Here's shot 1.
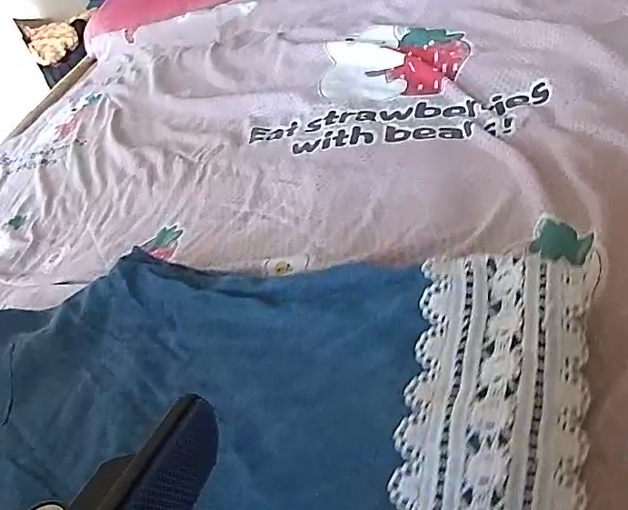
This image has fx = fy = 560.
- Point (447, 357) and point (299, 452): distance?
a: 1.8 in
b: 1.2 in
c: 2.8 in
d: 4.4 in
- c
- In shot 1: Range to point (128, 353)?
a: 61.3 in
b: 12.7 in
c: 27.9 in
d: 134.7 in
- b
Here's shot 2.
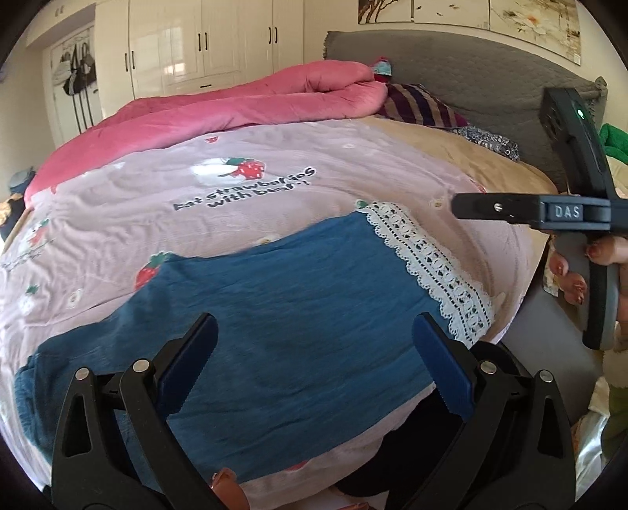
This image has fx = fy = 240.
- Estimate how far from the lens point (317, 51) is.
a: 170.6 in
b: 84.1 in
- b
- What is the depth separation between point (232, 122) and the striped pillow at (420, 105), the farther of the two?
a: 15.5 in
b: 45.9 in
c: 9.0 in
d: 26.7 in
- c
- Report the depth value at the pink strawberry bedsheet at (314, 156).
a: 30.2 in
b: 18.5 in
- b
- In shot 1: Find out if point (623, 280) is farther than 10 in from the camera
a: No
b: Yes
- a
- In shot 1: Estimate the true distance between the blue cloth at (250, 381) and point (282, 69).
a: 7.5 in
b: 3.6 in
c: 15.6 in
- c
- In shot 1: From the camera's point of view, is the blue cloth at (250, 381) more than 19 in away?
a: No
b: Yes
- a
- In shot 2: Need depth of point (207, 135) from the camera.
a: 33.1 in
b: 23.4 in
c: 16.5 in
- b
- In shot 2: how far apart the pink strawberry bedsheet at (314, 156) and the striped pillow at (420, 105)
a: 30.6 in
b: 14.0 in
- a
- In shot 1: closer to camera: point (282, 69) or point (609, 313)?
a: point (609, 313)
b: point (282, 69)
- a
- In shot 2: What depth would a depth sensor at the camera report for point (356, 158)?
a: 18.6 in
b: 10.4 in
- a
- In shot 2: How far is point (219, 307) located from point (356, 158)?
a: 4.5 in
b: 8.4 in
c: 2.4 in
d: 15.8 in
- d
